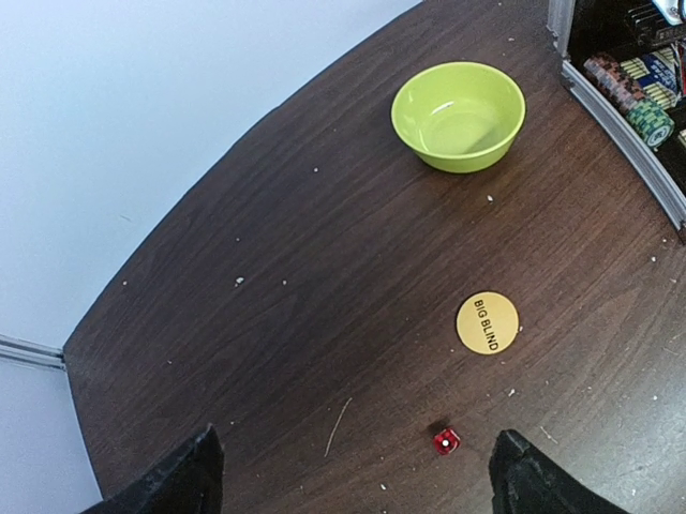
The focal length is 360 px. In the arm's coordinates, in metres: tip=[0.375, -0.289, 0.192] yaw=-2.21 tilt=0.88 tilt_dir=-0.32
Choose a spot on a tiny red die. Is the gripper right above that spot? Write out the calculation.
Tiny red die: at (446, 441)
Spot straight below the gripper: (438, 426)
Offset right in the picture: about 0.007 m
Offset up in the picture: about -0.011 m
Picture right, in the arm's axes = (cos(yaw), sin(yaw)) = (cos(-2.21), sin(-2.21)) = (-0.597, -0.803)
Picture up, in the arm's axes = (-sin(yaw), cos(yaw)) = (0.803, -0.597)
Move = offset right * picture right + offset up * picture up = 0.007 * (-0.597, -0.803) + (-0.011) * (0.803, -0.597) = (-0.013, 0.001) m
New position = tip + move = (0.375, -0.289) + (-0.013, 0.001) = (0.362, -0.288) m
Distance to move = sqrt((-0.013)^2 + 0.001^2) = 0.013 m
Lined up (within 0.02 m)? 0.013 < 0.02, so yes
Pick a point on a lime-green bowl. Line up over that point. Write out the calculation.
Lime-green bowl: at (458, 112)
Spot straight below the gripper: (438, 426)
Offset right in the picture: about 0.047 m
Offset up in the picture: about 0.272 m
Picture right, in the arm's axes = (cos(yaw), sin(yaw)) = (cos(-2.21), sin(-2.21)) = (-0.597, -0.803)
Picture up, in the arm's axes = (-sin(yaw), cos(yaw)) = (0.803, -0.597)
Move = offset right * picture right + offset up * picture up = 0.047 * (-0.597, -0.803) + 0.272 * (0.803, -0.597) = (0.190, -0.200) m
New position = tip + move = (0.375, -0.289) + (0.190, -0.200) = (0.565, -0.489) m
Distance to move = sqrt(0.190^2 + (-0.200)^2) = 0.276 m
Lined up already (within 0.02 m)? 0.276 >= 0.02, so no
